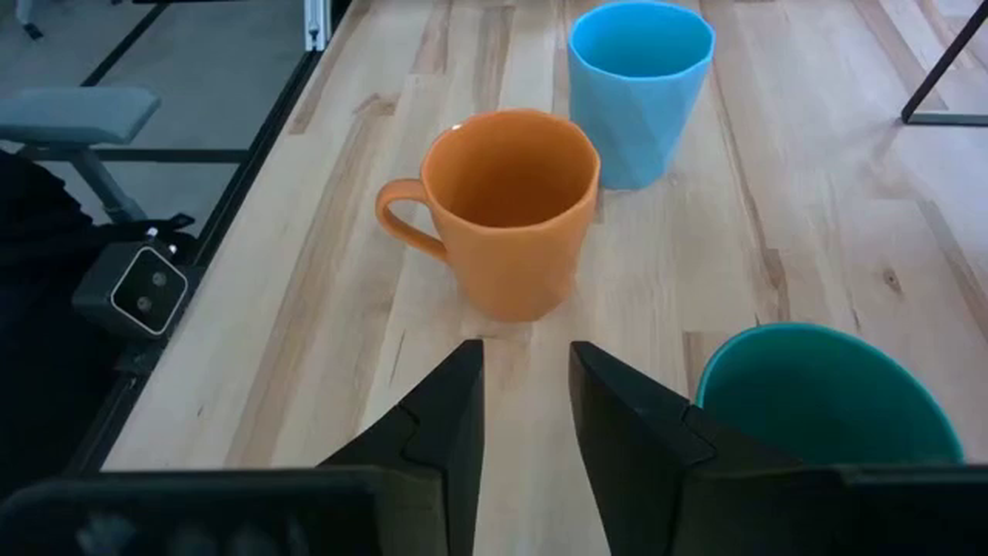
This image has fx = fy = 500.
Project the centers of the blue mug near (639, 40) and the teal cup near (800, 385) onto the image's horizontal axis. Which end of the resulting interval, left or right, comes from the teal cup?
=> Right.
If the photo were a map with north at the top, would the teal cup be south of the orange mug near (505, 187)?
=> Yes.
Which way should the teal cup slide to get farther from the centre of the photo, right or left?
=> Right.
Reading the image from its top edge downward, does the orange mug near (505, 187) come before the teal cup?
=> Yes.
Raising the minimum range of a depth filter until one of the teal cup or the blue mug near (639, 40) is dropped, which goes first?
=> The teal cup.
